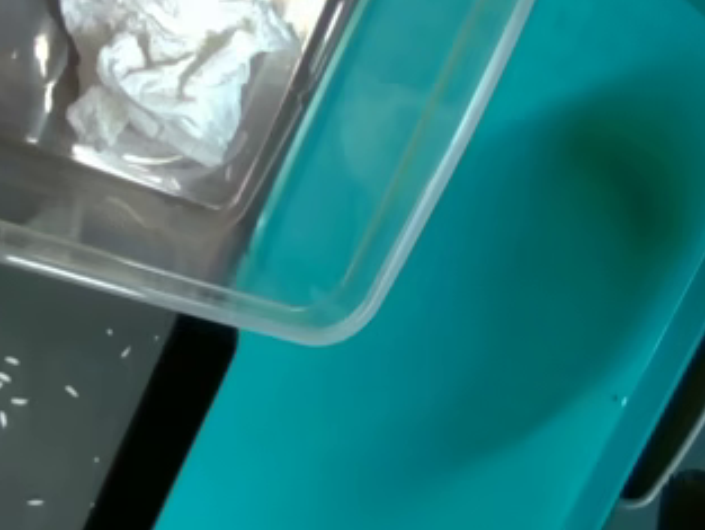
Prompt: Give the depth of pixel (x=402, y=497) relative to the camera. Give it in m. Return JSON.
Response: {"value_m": 0.404}

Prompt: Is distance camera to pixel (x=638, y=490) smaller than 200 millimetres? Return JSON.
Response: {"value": false}

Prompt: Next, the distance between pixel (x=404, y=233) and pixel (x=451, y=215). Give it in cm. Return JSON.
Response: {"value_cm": 14.2}

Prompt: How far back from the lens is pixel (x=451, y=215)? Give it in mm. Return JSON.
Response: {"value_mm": 355}

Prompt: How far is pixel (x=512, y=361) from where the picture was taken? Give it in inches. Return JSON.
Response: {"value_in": 16.1}

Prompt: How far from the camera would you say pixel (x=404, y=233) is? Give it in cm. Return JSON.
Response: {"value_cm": 21.7}

